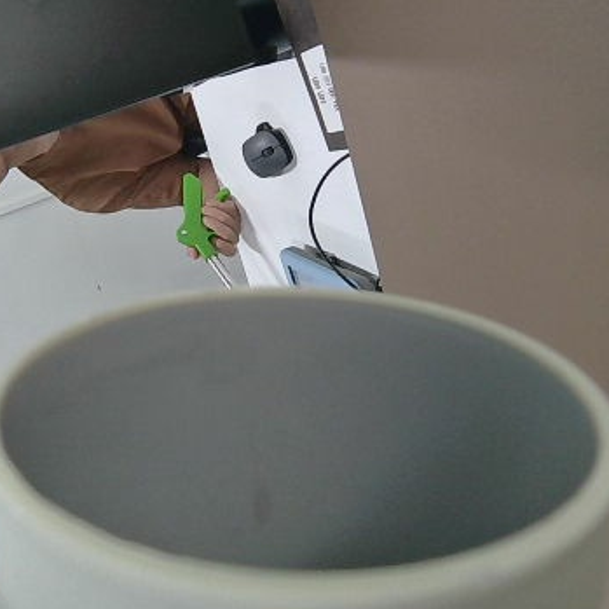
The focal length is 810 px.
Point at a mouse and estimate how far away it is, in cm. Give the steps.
Position in the image: (267, 152)
Opposite edges: (255, 132), (279, 173)
Apparent span = √((279 - 255)² + (173 - 132)²) = 48 px
Actual span ≈ 6.2 cm
Distance = focal length · actual span / apparent span = 810 · 6.2 / 48 = 104.6 cm
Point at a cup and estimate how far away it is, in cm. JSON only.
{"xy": [280, 458], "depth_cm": 14.9}
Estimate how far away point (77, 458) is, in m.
0.14
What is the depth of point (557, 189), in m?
0.45
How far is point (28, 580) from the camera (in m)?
0.09
